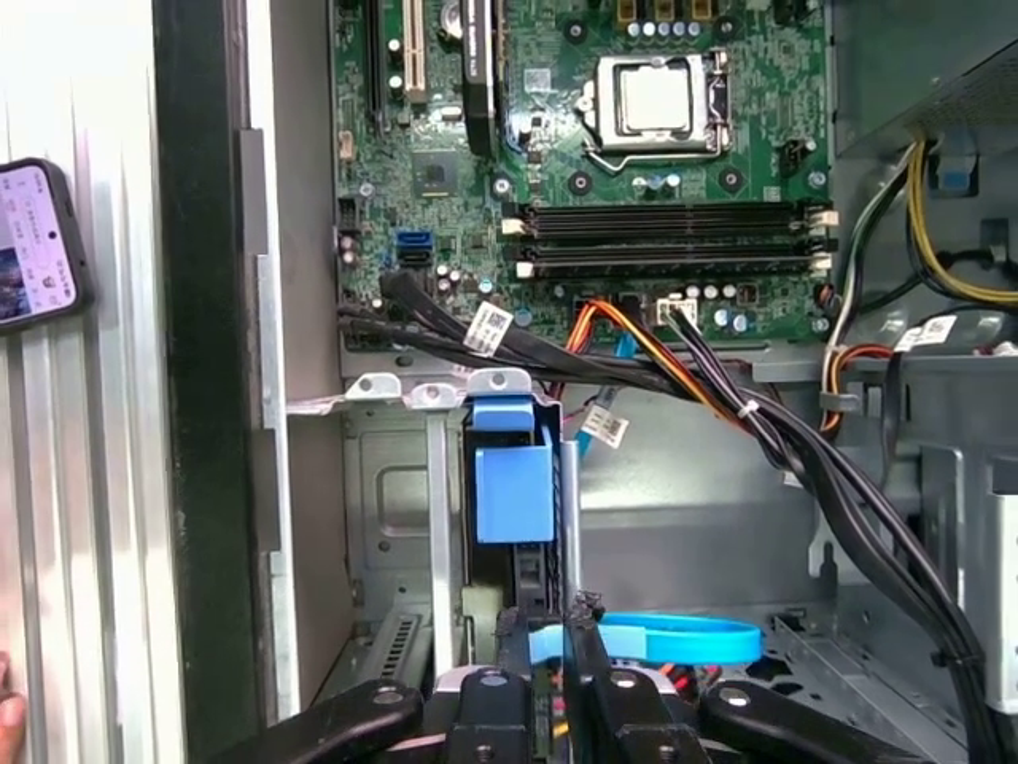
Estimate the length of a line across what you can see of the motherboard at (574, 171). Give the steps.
True size ≈ 24.5 cm
Edges: (336, 171), (827, 171)
Size in pixels = 827 - 336 = 491 px
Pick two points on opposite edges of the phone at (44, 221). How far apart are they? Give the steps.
True size ≈ 7.9 cm
Edges: (44, 161), (44, 320)
Size in pixels = 320 - 161 = 159 px
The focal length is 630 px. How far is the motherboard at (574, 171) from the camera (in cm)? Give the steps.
Distance from the camera = focal length × true size / size in pixels = 630 × 24.5 / 491 = 31.4 cm
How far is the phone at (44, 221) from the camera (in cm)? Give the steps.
Distance from the camera = focal length × true size / size in pixels = 630 × 7.9 / 159 = 31.3 cm
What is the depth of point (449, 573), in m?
0.176
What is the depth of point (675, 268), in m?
0.297
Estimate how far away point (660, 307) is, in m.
0.292
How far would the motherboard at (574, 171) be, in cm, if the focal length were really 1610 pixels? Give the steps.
Distance from the camera = focal length × true size / size in pixels = 1610 × 24.5 / 491 = 80.3 cm
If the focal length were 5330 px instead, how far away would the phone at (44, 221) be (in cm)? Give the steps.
Distance from the camera = focal length × true size / size in pixels = 5330 × 7.9 / 159 = 264.8 cm
